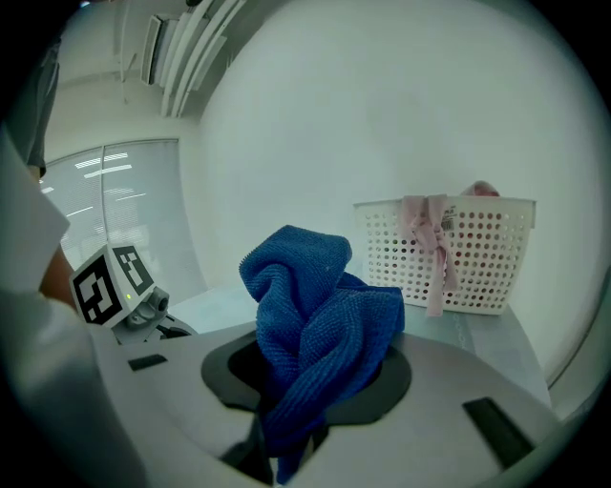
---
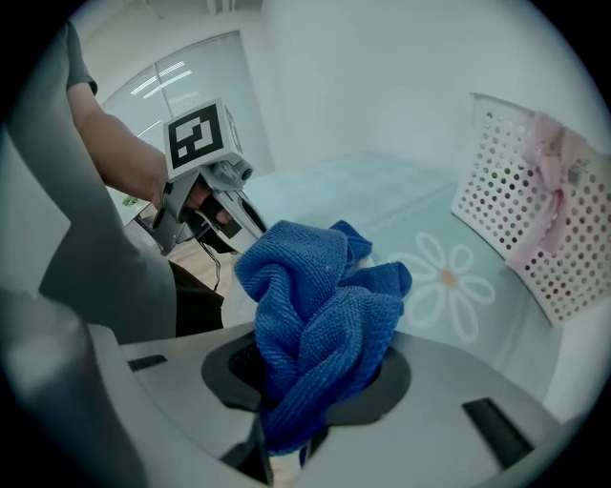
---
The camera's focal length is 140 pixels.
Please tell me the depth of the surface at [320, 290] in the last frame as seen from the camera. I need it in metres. I'd say 0.075 m.
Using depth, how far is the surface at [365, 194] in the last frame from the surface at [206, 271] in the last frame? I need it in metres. roughly 1.371 m
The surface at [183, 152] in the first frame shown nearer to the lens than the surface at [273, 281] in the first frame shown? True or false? False.
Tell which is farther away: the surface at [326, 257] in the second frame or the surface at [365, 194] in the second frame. Farther: the surface at [365, 194] in the second frame
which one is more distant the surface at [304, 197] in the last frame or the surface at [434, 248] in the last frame I think the surface at [304, 197] in the last frame.
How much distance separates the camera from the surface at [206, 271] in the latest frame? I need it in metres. Maybe 1.125 m.
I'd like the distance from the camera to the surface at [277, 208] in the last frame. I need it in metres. 0.299 m.
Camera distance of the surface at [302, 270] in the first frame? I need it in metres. I'd say 0.081 m.
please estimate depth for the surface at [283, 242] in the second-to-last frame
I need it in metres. 0.090 m or so.
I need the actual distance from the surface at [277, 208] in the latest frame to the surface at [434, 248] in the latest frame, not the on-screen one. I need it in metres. The distance is about 0.288 m.
